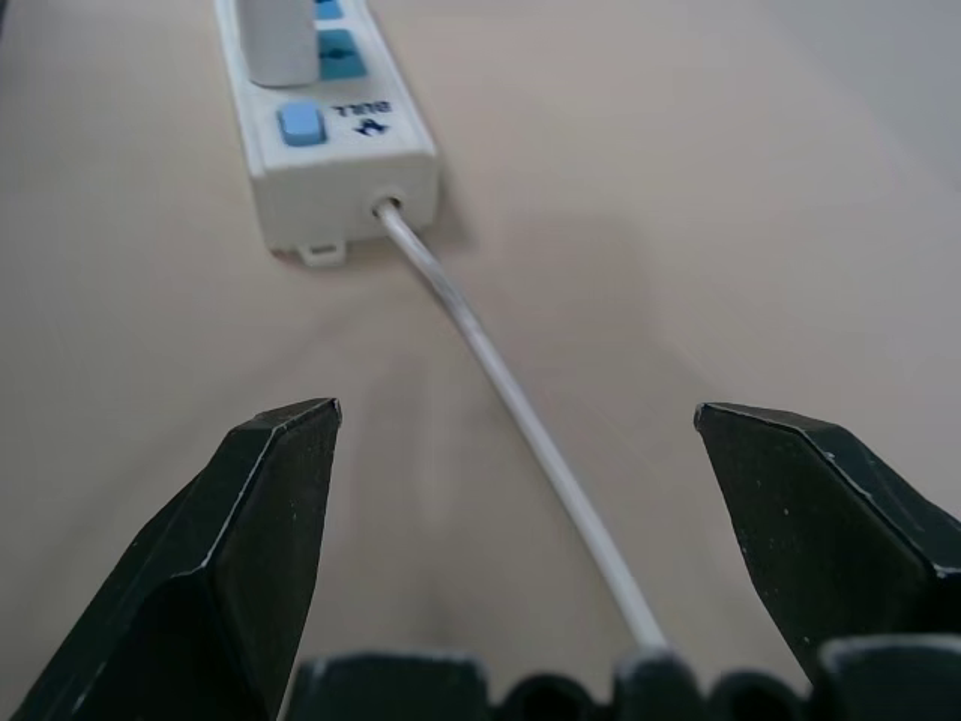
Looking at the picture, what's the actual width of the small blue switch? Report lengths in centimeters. 1.3 centimetres
